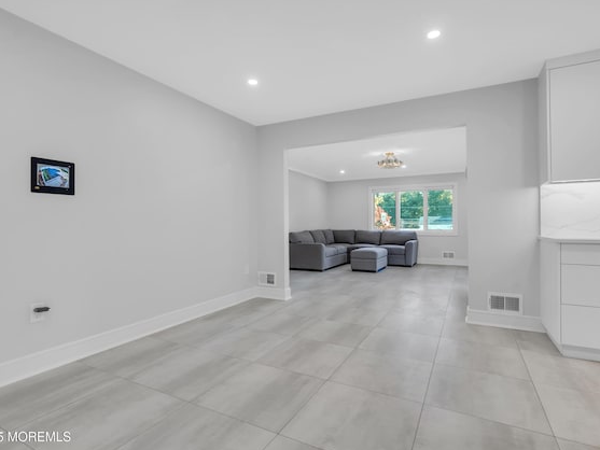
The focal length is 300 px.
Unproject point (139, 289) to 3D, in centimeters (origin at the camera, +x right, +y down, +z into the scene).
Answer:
(-155, 62, 297)

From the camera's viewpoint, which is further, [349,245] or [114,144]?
[349,245]

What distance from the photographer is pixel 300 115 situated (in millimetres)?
4071

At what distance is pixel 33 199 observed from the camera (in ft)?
7.43

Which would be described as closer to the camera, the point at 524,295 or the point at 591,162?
the point at 591,162

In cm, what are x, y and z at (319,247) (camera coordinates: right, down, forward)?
(46, 51, 693)

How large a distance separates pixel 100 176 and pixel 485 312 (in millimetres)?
3953

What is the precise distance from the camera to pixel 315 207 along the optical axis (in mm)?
9033

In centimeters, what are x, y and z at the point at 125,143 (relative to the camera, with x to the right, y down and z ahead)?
(-161, -75, 285)

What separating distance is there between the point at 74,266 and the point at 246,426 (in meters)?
1.91

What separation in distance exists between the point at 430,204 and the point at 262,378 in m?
7.49

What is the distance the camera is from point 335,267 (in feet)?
24.9

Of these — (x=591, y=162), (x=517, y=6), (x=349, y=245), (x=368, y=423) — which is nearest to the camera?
(x=368, y=423)

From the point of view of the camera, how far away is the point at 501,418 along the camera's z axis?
161 cm

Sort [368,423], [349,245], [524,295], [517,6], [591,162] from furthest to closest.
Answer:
1. [349,245]
2. [524,295]
3. [591,162]
4. [517,6]
5. [368,423]

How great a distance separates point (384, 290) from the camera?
485 cm

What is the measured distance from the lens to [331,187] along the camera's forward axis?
9.74 m

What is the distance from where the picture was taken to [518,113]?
301 cm

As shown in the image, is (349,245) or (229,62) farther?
(349,245)

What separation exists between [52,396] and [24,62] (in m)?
2.29

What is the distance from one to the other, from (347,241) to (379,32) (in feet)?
22.5

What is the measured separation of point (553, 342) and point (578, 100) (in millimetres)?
2135

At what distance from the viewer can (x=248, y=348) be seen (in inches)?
104
